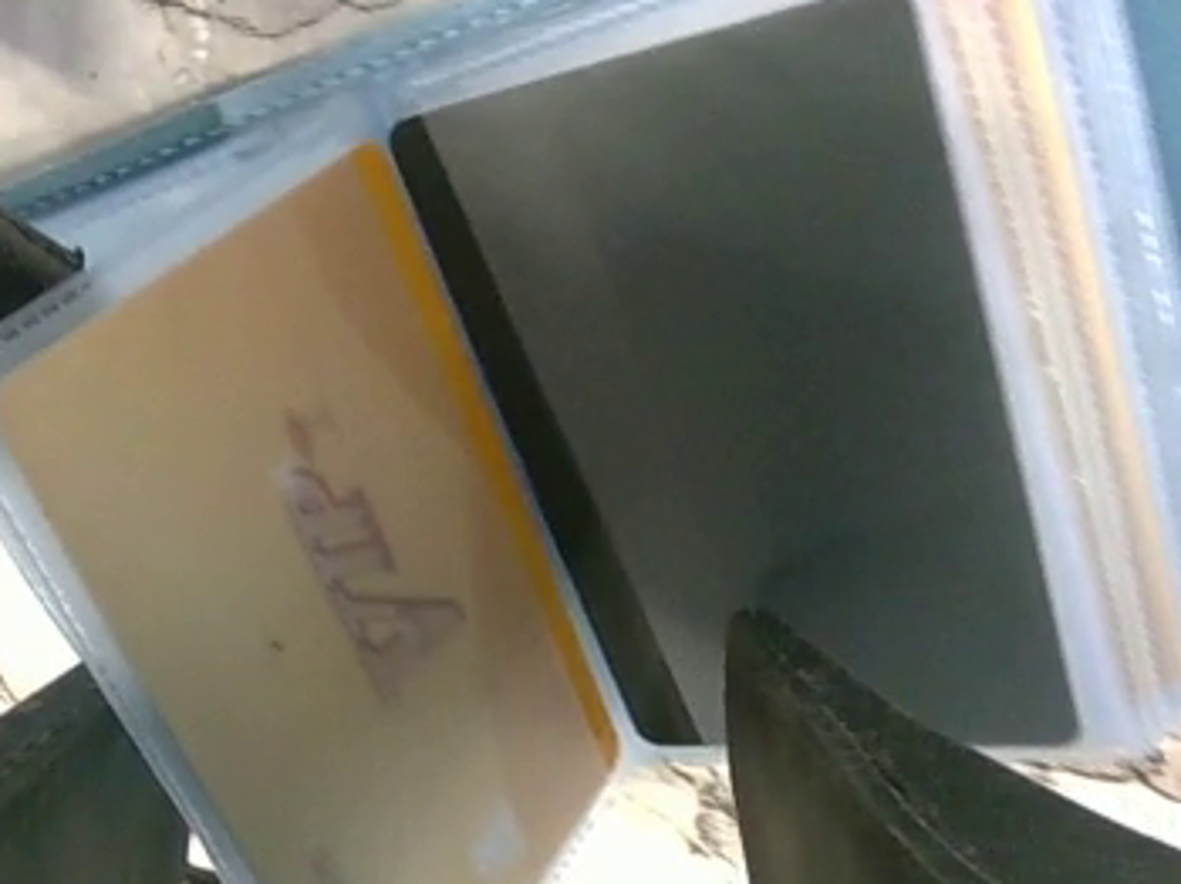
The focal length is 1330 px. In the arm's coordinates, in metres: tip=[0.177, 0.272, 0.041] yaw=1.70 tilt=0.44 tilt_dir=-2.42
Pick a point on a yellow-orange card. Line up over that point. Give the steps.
Yellow-orange card: pixel (301, 632)
Spot straight below the gripper: (461, 645)
Offset right in the image: about -0.009 m
Offset up in the image: about 0.017 m
Image right, in the arm's axes = (cos(yaw), sin(yaw)) = (cos(1.70), sin(1.70)) = (-0.129, 0.992)
Image up, in the arm's axes = (-sin(yaw), cos(yaw)) = (-0.992, -0.129)
Move = offset right * image right + offset up * image up = -0.009 * (-0.129, 0.992) + 0.017 * (-0.992, -0.129) = (-0.016, -0.011) m
Goal = tip + move = (0.177, 0.272) + (-0.016, -0.011) = (0.161, 0.261) m
Length of the move = sqrt((-0.016)^2 + (-0.011)^2) = 0.019 m
Lined up to begin with (within 0.02 m)? 0.019 < 0.02, so yes
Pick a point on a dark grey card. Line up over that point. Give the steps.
Dark grey card: pixel (774, 362)
Spot straight below the gripper: (461, 645)
Offset right in the image: about 0.031 m
Offset up in the image: about 0.035 m
Image right, in the arm's axes = (cos(yaw), sin(yaw)) = (cos(1.70), sin(1.70)) = (-0.129, 0.992)
Image up, in the arm's axes = (-sin(yaw), cos(yaw)) = (-0.992, -0.129)
Move = offset right * image right + offset up * image up = 0.031 * (-0.129, 0.992) + 0.035 * (-0.992, -0.129) = (-0.039, 0.026) m
Goal = tip + move = (0.177, 0.272) + (-0.039, 0.026) = (0.138, 0.298) m
Length of the move = sqrt((-0.039)^2 + 0.026^2) = 0.047 m
Lined up to begin with (within 0.02 m)? 0.047 >= 0.02, so no
